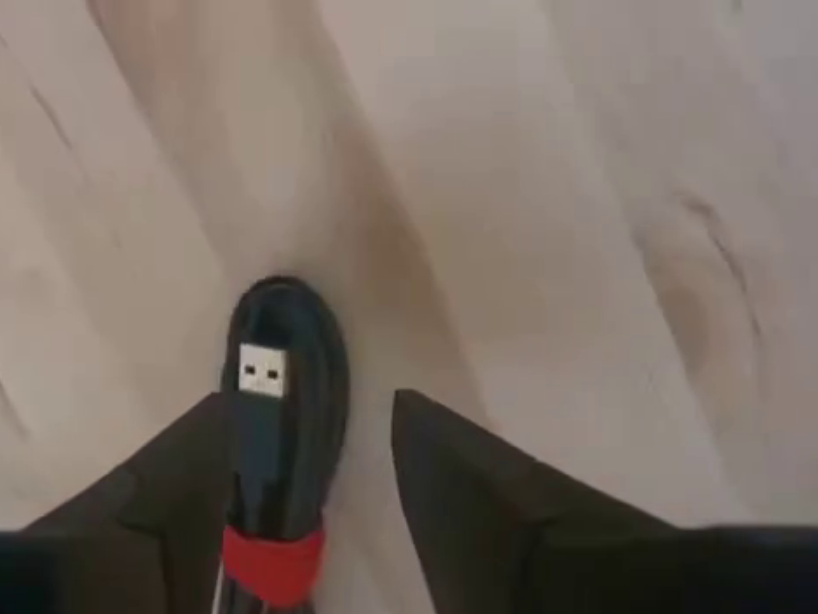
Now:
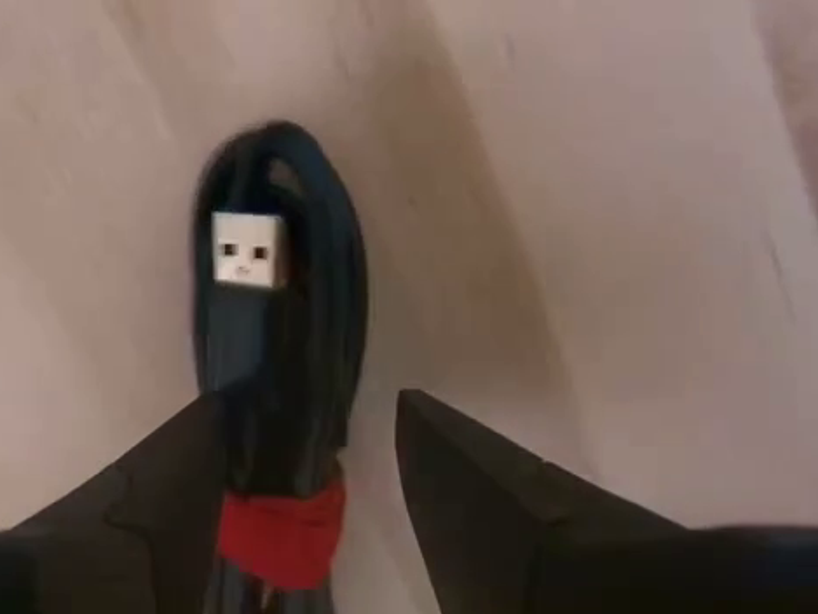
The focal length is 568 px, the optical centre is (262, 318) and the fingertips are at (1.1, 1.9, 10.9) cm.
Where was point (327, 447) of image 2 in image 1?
[312, 504]
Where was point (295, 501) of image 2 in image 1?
[287, 543]
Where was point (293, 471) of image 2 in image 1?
[283, 516]
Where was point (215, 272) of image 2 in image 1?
[239, 383]
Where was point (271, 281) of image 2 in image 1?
[279, 393]
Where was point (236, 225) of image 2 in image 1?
[255, 354]
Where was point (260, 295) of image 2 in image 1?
[272, 402]
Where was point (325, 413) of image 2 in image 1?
[312, 482]
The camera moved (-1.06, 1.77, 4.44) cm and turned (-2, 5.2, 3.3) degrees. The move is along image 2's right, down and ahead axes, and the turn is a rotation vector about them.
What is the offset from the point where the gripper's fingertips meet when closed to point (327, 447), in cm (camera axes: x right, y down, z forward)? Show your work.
Match in image 1: (312, 504)
Lens distortion: small
Without the rotation = (312, 504) rotated by (2, -5.2, -3.3) degrees = (270, 480)
Parallax in x = 270 - 327 = -57 px
Pixels from centre = 270 - 262 = 8 px
Depth = (focal length × move right - pixels from centre × move ahead) / parallax = (568 × (-1.06) - 8 × 4.44) / (-57) = (-602.08 - 35.52) / (-57) = -637.6 / (-57) = 11.2 cm
Right of the camera = (x - centre x) × depth / focal length = (327 - 262) × 11.2 / 568 = 1.3 cm
Down from the camera = (y - centre y) × depth / focal length = (447 - 318) × 11.2 / 568 = 2.5 cm
From the fingertips = (right, down, depth) - fingertips = (1.3, 2.5, 11.2) - (1.1, 1.9, 10.9) = (0.2, 0.6, 0.3) cm
Between the fingers? yes
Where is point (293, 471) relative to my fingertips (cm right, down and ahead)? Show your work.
Match in image 1: (283, 516)
Lens distortion: small
Without the rotation = (283, 516) rotated by (2, -5.2, -3.3) degrees = (242, 494)
Parallax in x = 242 - 293 = -51 px
Pixels from centre = 242 - 262 = -20 px
Depth = (focal length × move right - pixels from centre × move ahead) / parallax = (568 × (-1.06) - (-20) × 4.44) / (-51) = (-602.08 - (-88.8)) / (-51) = -513.28 / (-51) = 10.1 cm
Right of the camera = (x - centre x) × depth / focal length = (293 - 262) × 10.1 / 568 = 0.6 cm
Down from the camera = (y - centre y) × depth / focal length = (471 - 318) × 10.1 / 568 = 2.7 cm
From the fingertips = (right, down, depth) - fingertips = (0.6, 2.7, 10.1) - (1.1, 1.9, 10.9) = (-0.5, 0.8, -0.8) cm
Between the fingers? yes
